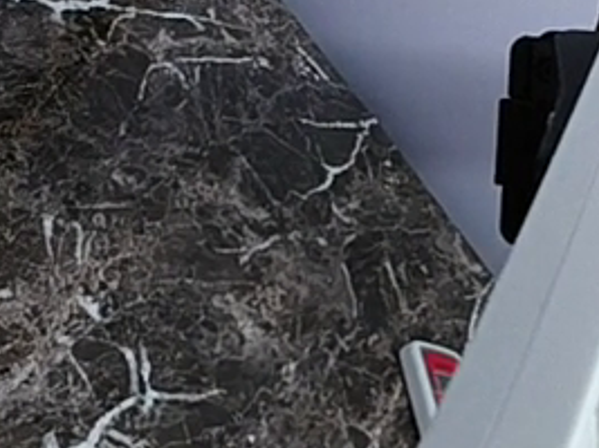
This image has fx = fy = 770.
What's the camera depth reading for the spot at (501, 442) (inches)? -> 3.5 inches.
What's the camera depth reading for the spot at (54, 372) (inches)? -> 12.2 inches.
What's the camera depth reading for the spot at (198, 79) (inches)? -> 20.2 inches.
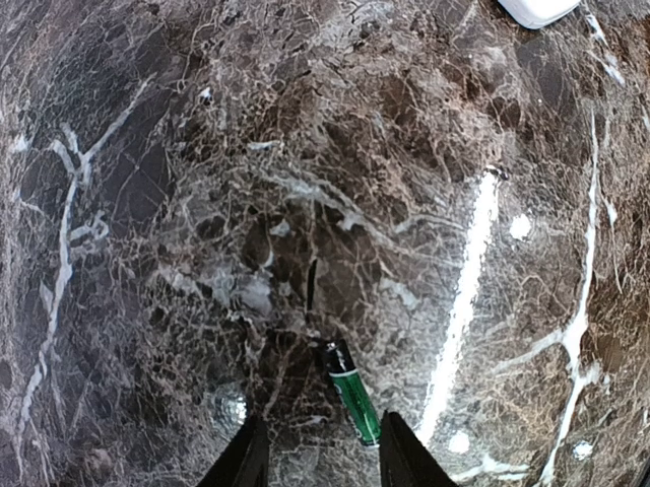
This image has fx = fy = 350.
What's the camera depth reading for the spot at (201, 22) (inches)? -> 4.7 inches.
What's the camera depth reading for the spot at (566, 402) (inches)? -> 4.6 inches.
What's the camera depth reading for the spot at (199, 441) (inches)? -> 4.6 inches.
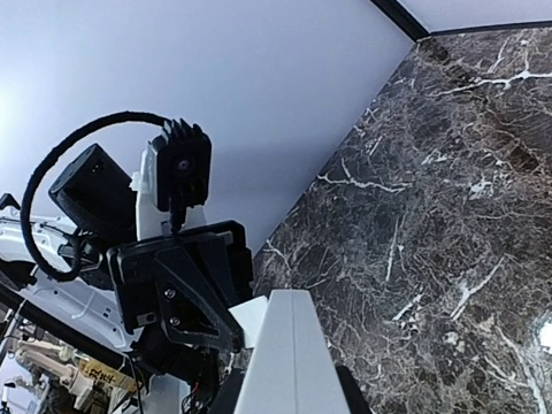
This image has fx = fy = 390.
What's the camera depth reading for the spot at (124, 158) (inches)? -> 28.7 inches.
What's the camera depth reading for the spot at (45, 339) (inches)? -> 47.1 inches.
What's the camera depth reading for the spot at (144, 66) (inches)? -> 26.9 inches.
